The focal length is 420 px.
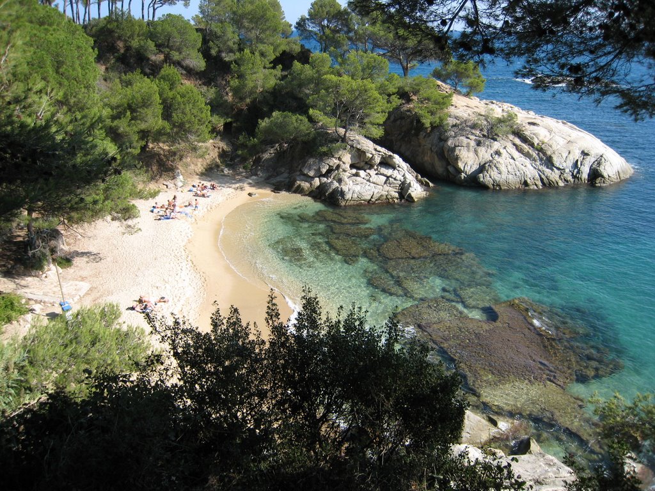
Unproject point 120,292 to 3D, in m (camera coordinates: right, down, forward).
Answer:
(-8.47, 1.92, 17.36)

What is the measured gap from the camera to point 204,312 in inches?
672

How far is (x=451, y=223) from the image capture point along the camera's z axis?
2767 cm

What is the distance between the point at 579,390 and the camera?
45.9 feet

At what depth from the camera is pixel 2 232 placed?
1545 cm

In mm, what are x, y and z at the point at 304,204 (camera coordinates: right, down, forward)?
(-1645, -2862, 29891)

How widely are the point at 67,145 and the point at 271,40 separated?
33485 millimetres

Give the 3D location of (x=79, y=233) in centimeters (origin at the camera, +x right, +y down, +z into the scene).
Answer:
(-1157, -55, 1981)

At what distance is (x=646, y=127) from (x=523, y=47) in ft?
182

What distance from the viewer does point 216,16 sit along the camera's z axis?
41.3 m

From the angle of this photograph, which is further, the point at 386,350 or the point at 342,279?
the point at 342,279

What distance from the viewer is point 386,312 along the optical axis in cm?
1783

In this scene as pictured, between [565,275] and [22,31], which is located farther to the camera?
[565,275]

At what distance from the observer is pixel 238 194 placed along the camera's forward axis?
30.8 metres

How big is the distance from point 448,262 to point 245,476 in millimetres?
18099

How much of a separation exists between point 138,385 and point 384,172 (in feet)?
89.6

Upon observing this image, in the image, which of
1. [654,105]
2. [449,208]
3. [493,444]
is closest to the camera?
[654,105]

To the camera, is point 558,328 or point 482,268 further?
point 482,268

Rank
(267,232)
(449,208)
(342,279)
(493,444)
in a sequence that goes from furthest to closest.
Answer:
1. (449,208)
2. (267,232)
3. (342,279)
4. (493,444)

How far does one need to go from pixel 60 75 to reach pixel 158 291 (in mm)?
10973

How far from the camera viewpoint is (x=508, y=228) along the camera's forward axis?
26.9 meters

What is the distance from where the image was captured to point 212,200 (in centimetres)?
2923

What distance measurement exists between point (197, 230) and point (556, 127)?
31.4 m
